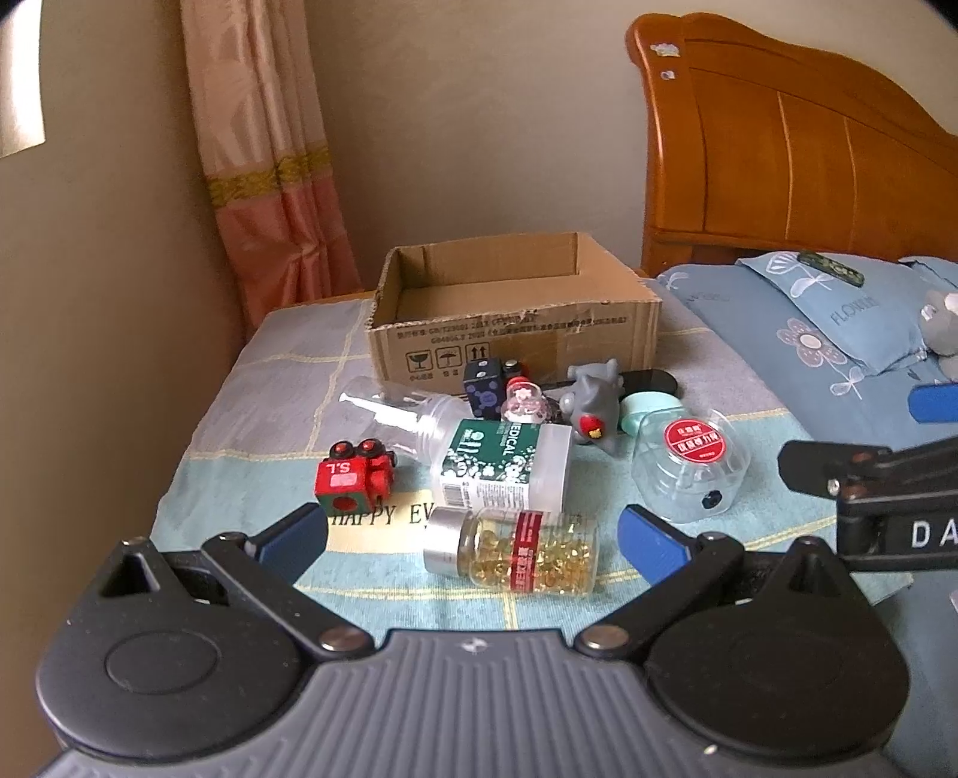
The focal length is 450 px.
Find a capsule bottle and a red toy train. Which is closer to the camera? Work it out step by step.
Capsule bottle: pixel (527, 554), depth: about 21.3 cm
Red toy train: pixel (354, 479), depth: about 28.1 cm
Comparison: 21.3 < 28.1
Closer to the camera: capsule bottle
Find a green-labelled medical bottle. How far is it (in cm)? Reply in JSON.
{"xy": [503, 464], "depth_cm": 26.2}
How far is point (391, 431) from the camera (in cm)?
34.8
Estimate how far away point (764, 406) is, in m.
0.349
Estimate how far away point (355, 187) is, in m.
0.949
